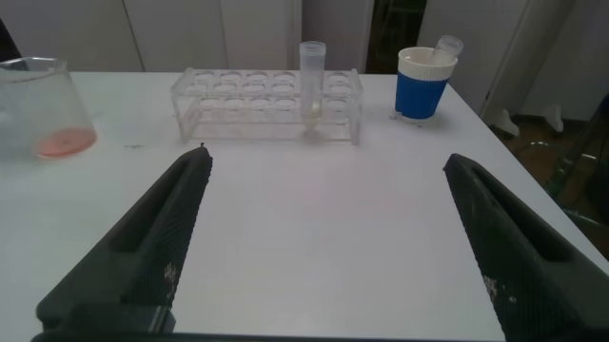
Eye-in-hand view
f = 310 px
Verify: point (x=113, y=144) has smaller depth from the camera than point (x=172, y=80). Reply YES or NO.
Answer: YES
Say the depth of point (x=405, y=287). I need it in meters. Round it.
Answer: 0.26 meters
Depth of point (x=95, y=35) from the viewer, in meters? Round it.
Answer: 1.25 meters
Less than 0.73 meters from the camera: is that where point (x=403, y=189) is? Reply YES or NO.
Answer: YES
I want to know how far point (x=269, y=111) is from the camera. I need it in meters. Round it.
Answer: 0.41 meters
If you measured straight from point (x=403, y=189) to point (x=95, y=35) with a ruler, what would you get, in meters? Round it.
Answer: 1.44 meters
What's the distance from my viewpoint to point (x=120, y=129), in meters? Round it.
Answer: 0.44 meters
